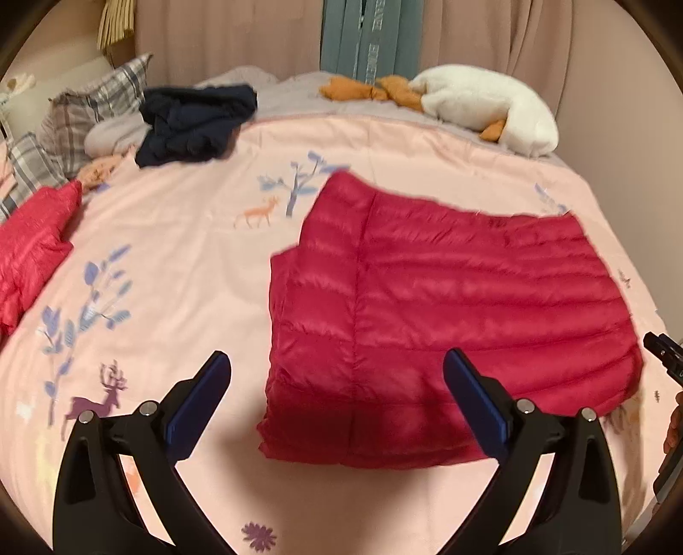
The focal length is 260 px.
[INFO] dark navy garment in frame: Yes
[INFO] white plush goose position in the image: (x=487, y=111)
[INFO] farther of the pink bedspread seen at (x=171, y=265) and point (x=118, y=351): The pink bedspread seen at (x=171, y=265)
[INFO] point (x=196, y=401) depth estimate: 77 millimeters
